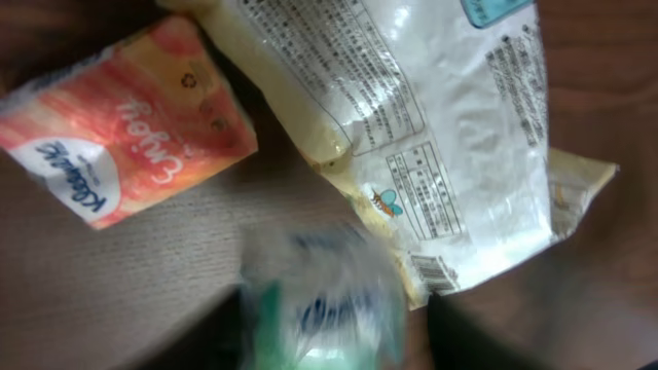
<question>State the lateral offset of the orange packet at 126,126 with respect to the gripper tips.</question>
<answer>67 millimeters left, more or less.</answer>
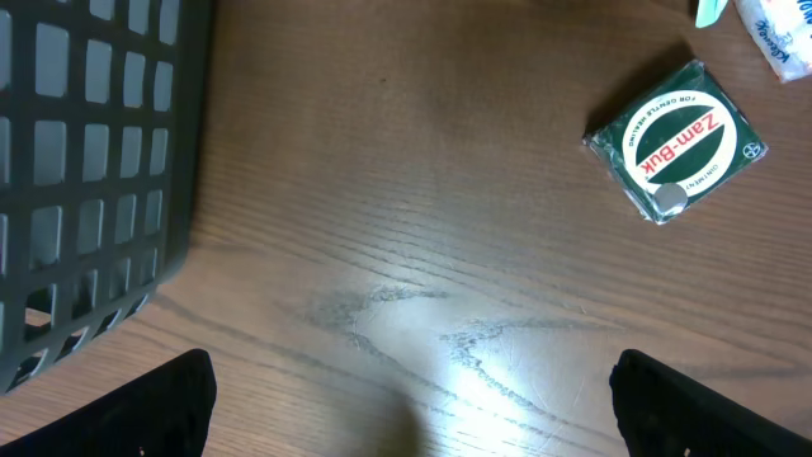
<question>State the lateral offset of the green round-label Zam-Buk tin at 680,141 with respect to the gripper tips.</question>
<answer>143 millimeters right, more or less.</answer>
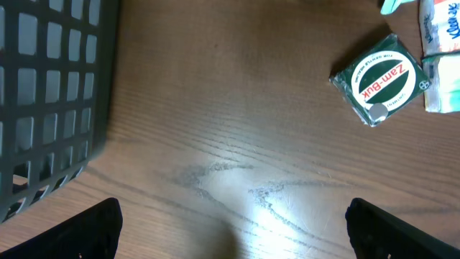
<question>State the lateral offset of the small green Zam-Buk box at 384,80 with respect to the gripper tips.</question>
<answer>142 millimeters right, more or less.</answer>
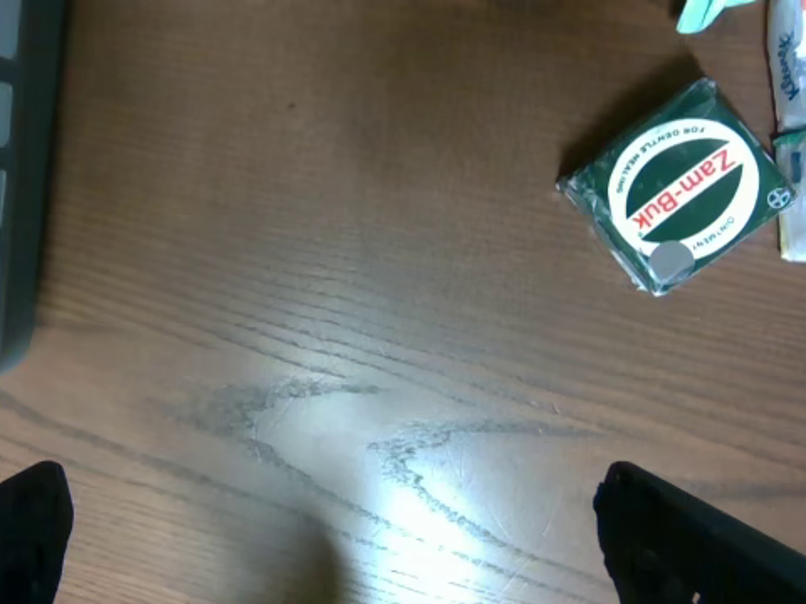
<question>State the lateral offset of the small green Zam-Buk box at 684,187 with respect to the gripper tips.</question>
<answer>142 millimeters right, more or less.</answer>
